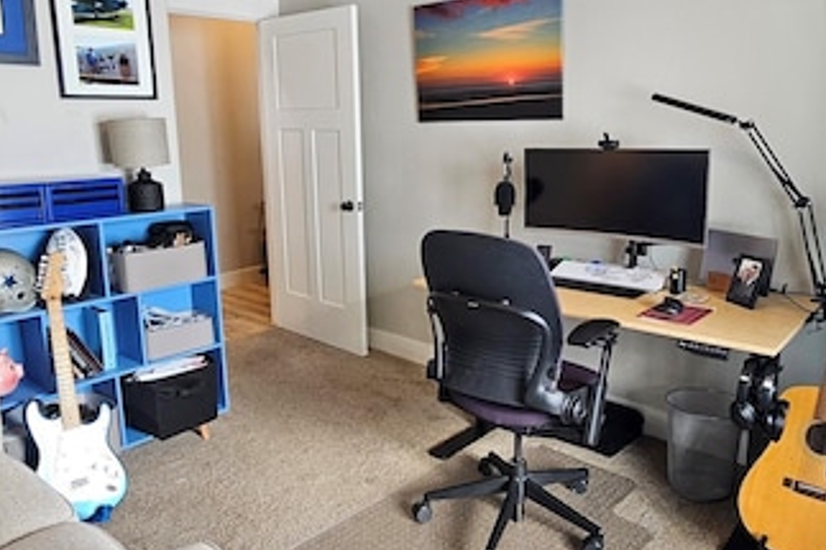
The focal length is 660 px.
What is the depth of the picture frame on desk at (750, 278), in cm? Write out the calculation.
Edge pixels: (755, 257), (742, 306)
Real size ≈ 18.1 cm
Size in pixels = √((755 - 742)² + (306 - 257)²) = 51 px
Distance = focal length × real size / size in pixels = 660 × 18.1 / 51 = 234.2 cm
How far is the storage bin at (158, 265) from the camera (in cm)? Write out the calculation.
Edge pixels: (110, 269), (208, 264)
Real size ≈ 39.8 cm
Size in pixels = √((208 - 110)² + (269 - 264)²) = 98 px
Distance = focal length × real size / size in pixels = 660 × 39.8 / 98 = 268.0 cm
